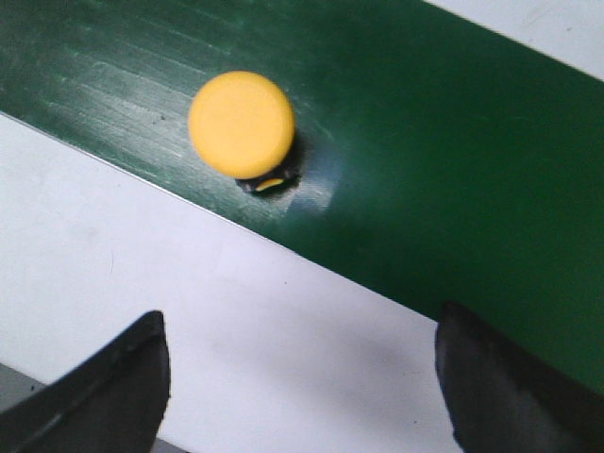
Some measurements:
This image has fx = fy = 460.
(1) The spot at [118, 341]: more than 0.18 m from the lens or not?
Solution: No.
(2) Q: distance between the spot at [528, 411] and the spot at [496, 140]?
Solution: 0.189 m.
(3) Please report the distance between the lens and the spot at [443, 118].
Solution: 0.238 m.
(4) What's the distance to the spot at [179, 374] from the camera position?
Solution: 0.309 m.
